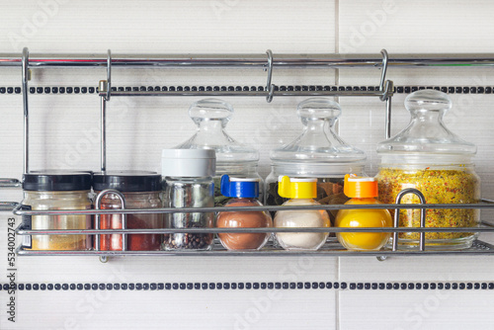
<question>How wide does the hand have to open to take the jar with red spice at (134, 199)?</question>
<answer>Around 2.6 inches, I'd say.</answer>
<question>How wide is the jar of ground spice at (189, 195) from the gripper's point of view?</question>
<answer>About 2.1 inches.</answer>
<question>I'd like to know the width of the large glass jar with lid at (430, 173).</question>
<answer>I'd estimate 4.1 inches.</answer>
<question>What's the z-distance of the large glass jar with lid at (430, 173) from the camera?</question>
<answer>Its depth is about 34.4 inches.</answer>
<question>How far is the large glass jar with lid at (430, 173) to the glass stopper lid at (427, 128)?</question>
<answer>Approximately 2.5 inches.</answer>
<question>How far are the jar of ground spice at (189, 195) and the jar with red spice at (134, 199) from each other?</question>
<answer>Best guess: 2.4 inches.</answer>
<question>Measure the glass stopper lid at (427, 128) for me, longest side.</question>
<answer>4.2 inches or so.</answer>
